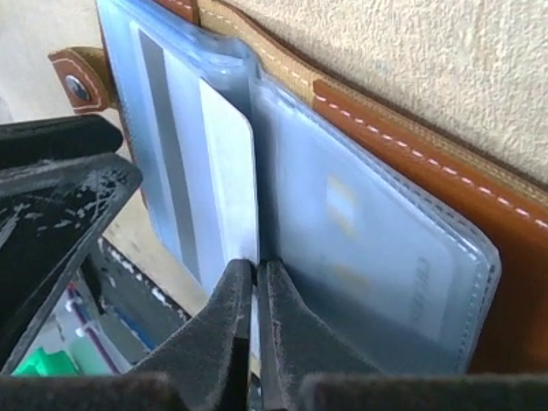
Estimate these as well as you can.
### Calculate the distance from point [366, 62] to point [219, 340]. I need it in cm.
Roughly 5.2 centimetres in a straight line.

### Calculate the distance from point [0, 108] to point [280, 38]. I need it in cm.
Roughly 37.9 centimetres in a straight line.

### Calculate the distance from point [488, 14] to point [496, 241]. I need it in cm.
Roughly 3.3 centimetres in a straight line.

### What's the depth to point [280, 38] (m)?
0.117 metres, roughly.

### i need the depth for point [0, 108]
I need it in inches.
Point [0, 108] sits about 17.1 inches away.

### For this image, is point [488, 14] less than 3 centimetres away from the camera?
No.

